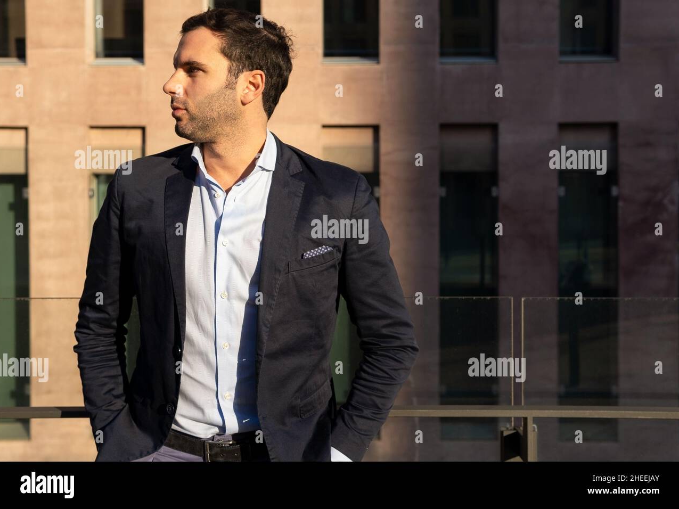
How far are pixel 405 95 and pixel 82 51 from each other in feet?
13.5

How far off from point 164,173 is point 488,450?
16.9 ft

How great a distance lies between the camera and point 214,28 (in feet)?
9.43

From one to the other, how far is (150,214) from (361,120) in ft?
30.1

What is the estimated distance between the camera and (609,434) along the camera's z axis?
6835 mm

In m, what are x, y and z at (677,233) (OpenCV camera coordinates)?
(4.18, -0.26, 11.58)

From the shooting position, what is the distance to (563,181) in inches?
467

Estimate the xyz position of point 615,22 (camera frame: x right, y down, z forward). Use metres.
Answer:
(3.46, -2.91, 11.73)

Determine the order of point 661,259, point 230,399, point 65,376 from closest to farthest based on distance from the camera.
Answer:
point 230,399
point 65,376
point 661,259

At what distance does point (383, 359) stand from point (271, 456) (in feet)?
1.63

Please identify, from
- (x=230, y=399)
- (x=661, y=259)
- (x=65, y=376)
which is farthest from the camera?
(x=661, y=259)

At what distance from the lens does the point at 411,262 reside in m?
11.7

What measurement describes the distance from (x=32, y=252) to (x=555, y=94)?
6.87 meters

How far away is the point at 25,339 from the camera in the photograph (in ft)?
18.9

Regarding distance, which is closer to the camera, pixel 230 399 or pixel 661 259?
pixel 230 399

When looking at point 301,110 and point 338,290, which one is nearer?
point 338,290

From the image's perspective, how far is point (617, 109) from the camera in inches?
457

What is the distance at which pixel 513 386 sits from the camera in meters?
5.99

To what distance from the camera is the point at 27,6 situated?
11.8 m

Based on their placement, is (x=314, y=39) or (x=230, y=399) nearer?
(x=230, y=399)

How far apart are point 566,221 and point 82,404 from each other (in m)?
7.74

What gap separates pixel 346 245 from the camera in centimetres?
287

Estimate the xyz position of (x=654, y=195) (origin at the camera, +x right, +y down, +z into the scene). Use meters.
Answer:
(3.90, -0.74, 11.60)
